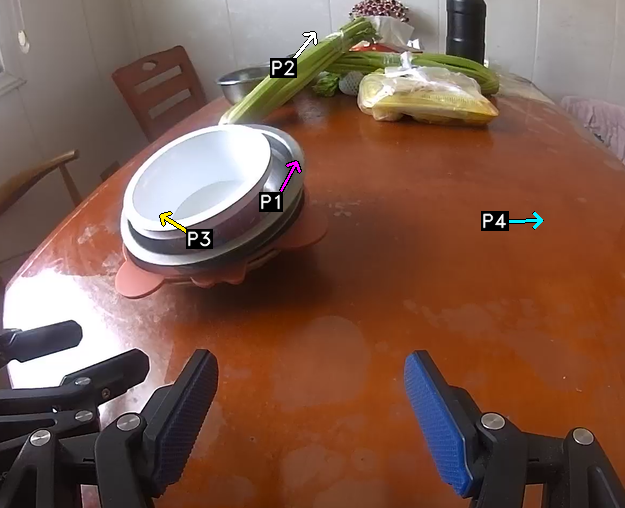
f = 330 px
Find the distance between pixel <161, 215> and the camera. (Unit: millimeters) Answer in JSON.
{"answer_mm": 231}
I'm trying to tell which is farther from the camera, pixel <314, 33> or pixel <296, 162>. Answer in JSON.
{"answer": "pixel <314, 33>"}
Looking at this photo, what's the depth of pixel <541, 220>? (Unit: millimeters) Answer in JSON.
{"answer_mm": 263}
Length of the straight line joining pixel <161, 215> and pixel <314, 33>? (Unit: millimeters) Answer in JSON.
{"answer_mm": 1119}
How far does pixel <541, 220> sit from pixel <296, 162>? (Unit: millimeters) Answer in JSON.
{"answer_mm": 235}
